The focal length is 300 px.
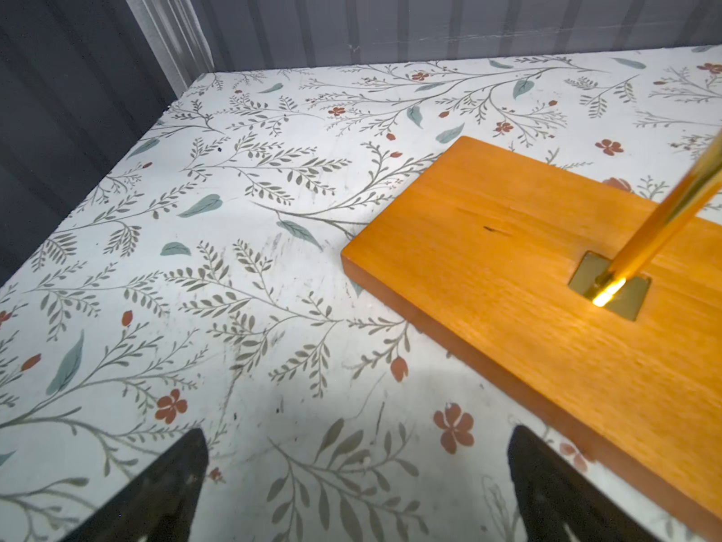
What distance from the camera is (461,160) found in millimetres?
190

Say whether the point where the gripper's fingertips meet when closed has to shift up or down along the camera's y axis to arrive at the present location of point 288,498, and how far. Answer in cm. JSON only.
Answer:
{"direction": "down", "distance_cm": 3.1}

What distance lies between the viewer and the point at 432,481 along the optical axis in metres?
0.116

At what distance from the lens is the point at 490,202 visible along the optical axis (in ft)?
0.551

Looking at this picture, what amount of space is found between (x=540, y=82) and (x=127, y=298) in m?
0.357

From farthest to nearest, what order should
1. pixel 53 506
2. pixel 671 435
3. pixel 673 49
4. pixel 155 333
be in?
1. pixel 673 49
2. pixel 155 333
3. pixel 53 506
4. pixel 671 435

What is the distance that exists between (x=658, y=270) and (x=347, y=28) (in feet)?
1.209

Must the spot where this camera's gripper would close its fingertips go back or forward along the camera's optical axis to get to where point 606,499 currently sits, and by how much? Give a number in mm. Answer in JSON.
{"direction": "back", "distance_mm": 27}

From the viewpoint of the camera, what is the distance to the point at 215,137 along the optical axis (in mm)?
277

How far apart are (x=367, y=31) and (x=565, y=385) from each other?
0.385 m

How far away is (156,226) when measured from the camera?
0.214m

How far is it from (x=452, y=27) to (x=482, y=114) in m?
0.154

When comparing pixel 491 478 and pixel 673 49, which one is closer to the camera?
pixel 491 478

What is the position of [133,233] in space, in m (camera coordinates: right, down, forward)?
(-0.162, -0.025, 0.213)

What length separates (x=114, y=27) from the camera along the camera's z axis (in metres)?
0.306

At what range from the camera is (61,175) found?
26.4 centimetres

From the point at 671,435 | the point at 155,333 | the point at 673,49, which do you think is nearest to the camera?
the point at 671,435

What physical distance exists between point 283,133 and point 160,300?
0.165 m

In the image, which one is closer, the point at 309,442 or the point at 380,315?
the point at 309,442

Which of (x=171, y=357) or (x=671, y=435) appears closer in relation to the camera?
(x=671, y=435)

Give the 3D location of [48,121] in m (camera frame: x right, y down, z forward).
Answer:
(-0.266, -0.119, 0.254)

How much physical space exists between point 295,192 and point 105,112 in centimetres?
24.2

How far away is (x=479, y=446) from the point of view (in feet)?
0.397

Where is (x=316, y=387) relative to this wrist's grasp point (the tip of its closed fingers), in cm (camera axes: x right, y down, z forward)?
(-1.9, -0.1, 4.6)

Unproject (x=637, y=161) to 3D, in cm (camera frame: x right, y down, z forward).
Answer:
(18.2, -6.8, 20.2)

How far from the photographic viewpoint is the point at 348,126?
0.263 metres

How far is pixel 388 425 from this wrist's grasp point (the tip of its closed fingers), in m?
0.038
